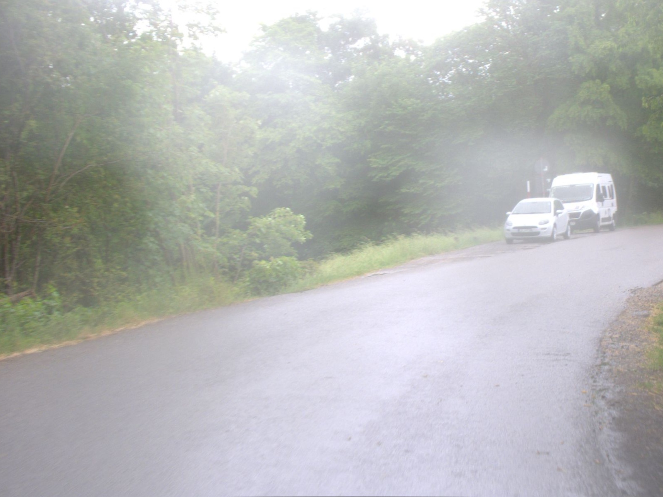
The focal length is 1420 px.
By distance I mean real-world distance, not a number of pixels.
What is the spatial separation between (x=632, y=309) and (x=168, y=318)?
691 cm

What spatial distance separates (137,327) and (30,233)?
8.05 m

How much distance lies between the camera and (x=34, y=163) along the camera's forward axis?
87.9ft

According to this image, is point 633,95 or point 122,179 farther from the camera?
point 633,95

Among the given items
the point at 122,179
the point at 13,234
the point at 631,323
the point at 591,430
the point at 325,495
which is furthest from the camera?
the point at 122,179

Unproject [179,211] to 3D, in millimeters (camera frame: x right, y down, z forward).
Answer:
(-3108, -742, 28989)

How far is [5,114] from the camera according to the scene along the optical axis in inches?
994

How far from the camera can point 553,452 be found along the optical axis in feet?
31.1

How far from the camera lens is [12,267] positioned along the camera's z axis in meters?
26.4

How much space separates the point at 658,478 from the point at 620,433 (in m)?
1.67

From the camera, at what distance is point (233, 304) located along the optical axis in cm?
2253

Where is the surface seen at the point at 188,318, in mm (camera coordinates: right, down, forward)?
(-1946, 946, 19363)

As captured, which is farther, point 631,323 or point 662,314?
point 662,314

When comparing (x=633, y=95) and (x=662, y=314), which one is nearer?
(x=662, y=314)

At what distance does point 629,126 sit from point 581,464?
6606 cm

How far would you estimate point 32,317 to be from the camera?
19.1 meters

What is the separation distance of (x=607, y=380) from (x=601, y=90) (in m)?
59.9

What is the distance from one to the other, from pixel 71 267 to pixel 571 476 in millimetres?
19210

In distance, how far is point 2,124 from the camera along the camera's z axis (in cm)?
2498

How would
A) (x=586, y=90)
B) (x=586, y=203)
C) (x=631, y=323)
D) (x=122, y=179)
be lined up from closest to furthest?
(x=631, y=323) < (x=122, y=179) < (x=586, y=203) < (x=586, y=90)

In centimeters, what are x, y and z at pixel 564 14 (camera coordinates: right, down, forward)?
(1235, -1233, 7509)

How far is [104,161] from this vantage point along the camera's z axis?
29.0 m

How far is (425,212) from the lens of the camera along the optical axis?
77.7 m
